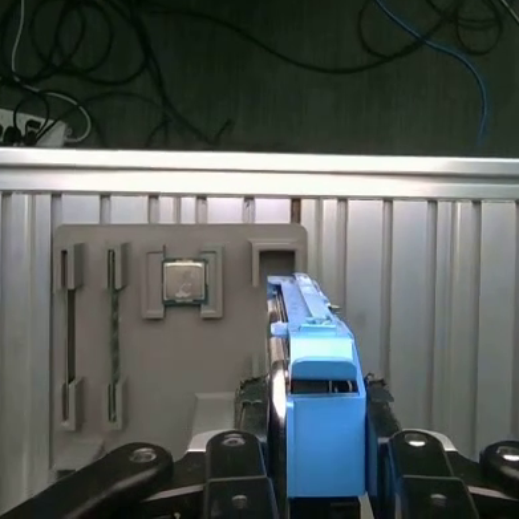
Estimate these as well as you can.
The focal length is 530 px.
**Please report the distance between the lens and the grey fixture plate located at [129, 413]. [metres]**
Approximately 0.429 m.

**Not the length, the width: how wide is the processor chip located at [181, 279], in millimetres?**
My estimate is 34 mm.

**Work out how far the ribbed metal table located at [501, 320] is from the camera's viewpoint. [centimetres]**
About 46.0 cm.

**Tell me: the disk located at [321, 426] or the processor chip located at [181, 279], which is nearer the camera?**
The disk is in front.

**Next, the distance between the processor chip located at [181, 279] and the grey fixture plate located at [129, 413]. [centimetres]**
They're about 12.1 cm apart.

